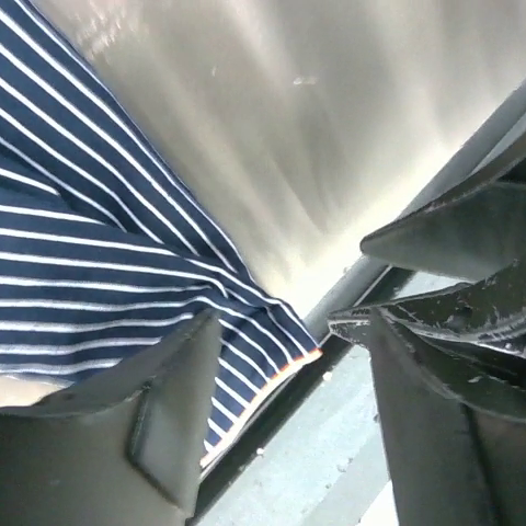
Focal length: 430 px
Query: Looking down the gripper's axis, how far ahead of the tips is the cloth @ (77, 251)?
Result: Approximately 1.2 centimetres.
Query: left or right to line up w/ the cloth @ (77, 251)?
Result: Left, that's it.
